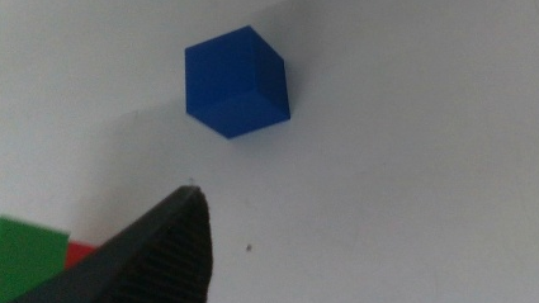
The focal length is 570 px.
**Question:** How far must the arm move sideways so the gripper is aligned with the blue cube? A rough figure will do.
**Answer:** Left 82 mm

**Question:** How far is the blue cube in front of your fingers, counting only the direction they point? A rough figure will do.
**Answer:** About 244 mm

